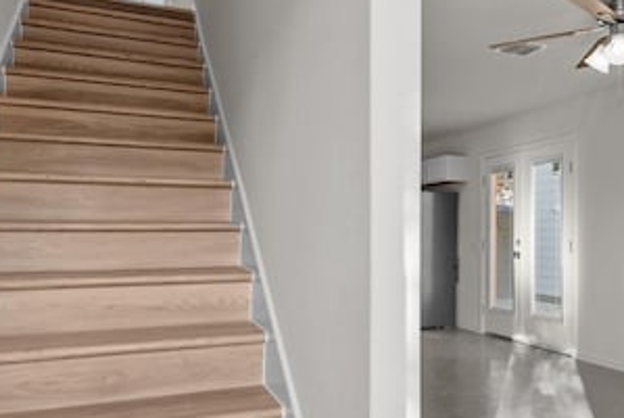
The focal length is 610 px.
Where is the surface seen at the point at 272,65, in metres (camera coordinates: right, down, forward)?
(-0.12, -0.48, 2.13)

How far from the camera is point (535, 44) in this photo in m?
3.00

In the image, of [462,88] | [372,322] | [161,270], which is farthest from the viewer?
[462,88]

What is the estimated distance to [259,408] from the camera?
174 cm

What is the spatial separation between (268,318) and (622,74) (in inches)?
128

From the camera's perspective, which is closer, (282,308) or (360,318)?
(360,318)

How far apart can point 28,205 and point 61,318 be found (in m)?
0.58

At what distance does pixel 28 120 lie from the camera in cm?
279

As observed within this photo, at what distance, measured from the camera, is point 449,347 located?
6.10 metres

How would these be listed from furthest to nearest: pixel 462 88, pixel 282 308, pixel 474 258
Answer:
pixel 474 258, pixel 462 88, pixel 282 308

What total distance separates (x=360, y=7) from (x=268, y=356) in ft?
3.66

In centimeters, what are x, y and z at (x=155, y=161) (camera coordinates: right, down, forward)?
(-64, -19, 274)

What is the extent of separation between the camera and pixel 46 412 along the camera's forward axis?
69.7 inches

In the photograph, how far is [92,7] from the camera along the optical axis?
4.04 metres

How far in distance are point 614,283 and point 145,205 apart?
164 inches

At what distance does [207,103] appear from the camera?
3355 millimetres

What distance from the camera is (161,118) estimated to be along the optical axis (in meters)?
3.00

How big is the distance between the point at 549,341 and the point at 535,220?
4.15ft

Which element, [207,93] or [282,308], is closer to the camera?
[282,308]

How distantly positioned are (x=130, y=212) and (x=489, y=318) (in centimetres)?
528

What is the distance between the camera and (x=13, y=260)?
2.22 metres

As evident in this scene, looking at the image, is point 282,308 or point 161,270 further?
point 161,270

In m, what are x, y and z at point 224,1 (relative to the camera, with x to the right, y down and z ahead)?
(-0.41, -1.04, 3.25)
